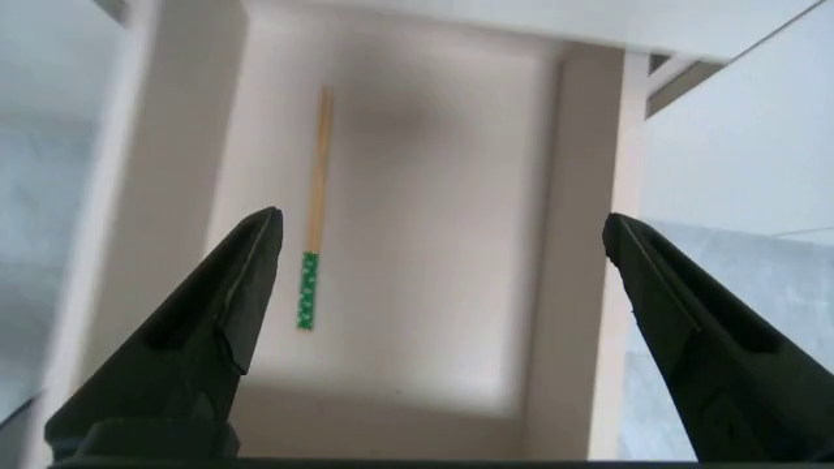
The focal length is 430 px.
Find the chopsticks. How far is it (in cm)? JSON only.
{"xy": [314, 207], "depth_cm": 41.9}
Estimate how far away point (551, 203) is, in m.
0.400
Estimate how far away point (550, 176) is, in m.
0.416
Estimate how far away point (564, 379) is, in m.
0.316
